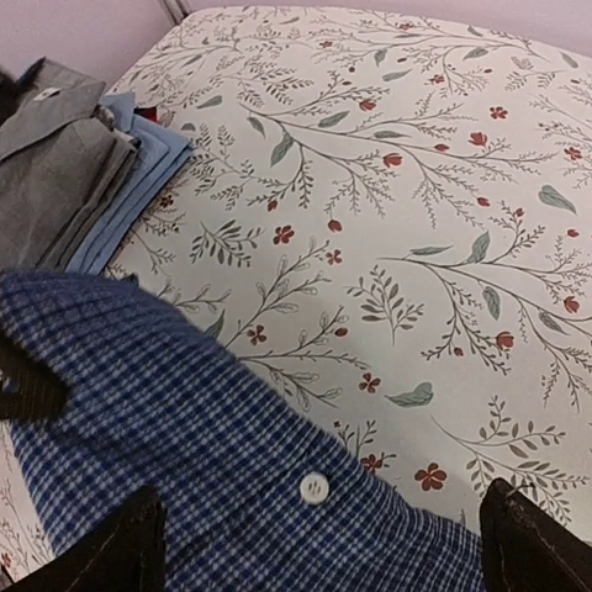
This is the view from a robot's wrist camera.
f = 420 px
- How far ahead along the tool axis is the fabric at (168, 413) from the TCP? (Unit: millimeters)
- about 62 mm
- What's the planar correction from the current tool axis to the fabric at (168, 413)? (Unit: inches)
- left: 2.4 in / down: 1.0 in
